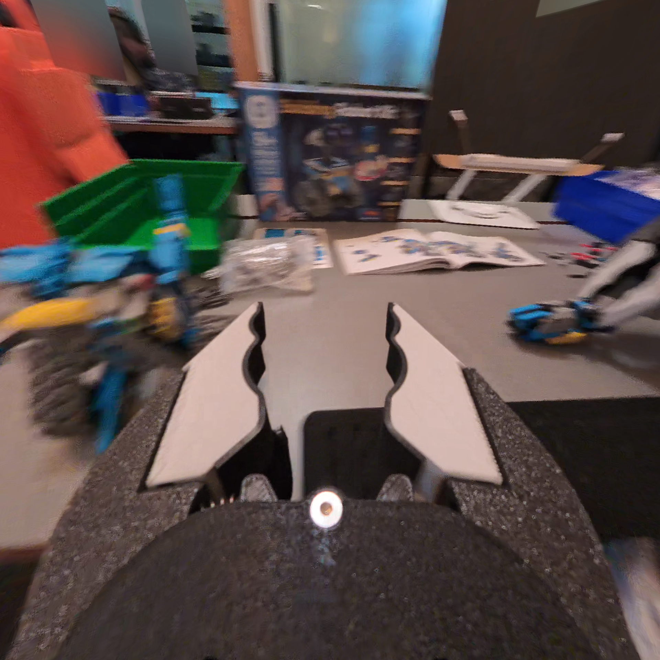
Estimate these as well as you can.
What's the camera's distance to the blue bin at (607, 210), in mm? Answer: 592
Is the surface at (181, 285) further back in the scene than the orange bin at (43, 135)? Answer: no
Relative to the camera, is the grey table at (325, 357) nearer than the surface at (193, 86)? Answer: yes
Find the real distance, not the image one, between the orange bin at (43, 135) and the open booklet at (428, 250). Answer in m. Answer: 0.568
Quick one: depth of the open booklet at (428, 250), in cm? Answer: 47.9
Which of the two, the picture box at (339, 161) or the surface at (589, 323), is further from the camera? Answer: picture box at (339, 161)
